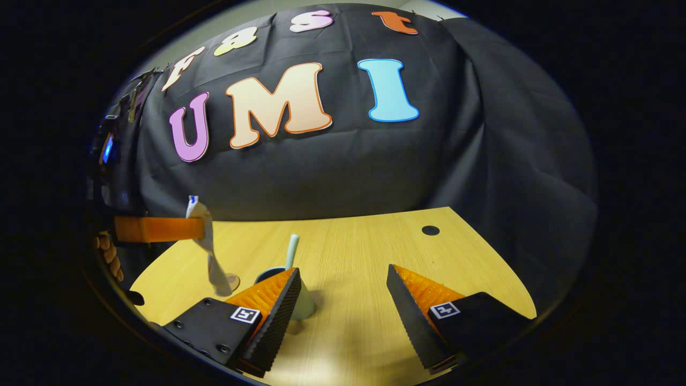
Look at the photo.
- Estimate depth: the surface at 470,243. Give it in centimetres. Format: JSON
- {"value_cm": 35.7}
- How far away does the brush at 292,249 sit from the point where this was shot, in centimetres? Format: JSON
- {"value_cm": 24.6}
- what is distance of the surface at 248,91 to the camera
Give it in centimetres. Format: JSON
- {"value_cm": 42.5}
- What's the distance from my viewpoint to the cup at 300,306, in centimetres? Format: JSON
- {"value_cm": 21.3}
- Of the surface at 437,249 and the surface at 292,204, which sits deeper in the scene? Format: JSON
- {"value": "surface at 292,204"}
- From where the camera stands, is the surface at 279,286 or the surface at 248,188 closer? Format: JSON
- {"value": "surface at 279,286"}
